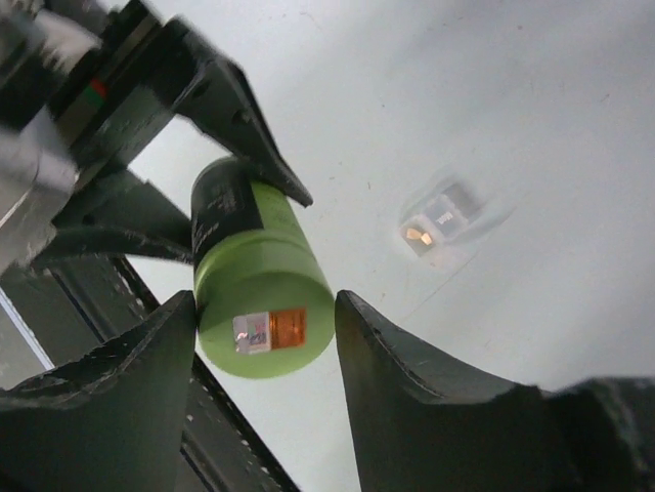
Quick one: lateral offset from the jaws to the green cylindrical bottle (m)? Count right as positive.
=> -0.001
